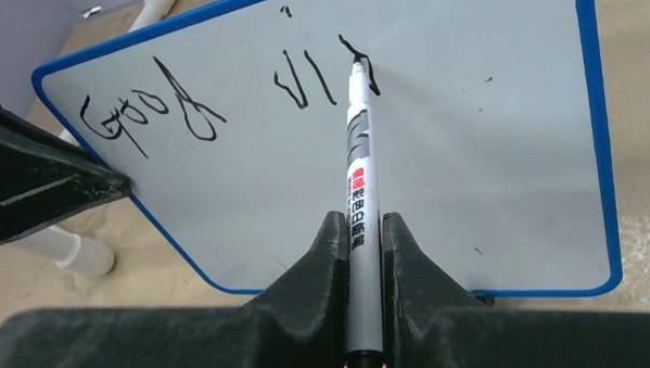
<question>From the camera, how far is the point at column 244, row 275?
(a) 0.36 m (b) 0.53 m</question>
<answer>a</answer>
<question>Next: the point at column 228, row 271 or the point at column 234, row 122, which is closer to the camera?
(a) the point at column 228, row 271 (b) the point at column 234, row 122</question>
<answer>b</answer>
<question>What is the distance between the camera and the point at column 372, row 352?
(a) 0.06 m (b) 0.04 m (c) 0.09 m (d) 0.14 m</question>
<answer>c</answer>
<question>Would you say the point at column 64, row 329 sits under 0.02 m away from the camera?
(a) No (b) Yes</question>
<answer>a</answer>
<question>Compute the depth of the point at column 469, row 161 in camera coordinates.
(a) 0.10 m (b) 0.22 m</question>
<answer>b</answer>
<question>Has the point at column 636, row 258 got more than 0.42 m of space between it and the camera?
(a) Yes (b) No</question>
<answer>b</answer>
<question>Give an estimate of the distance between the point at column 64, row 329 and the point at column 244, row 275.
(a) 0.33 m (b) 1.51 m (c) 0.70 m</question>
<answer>a</answer>
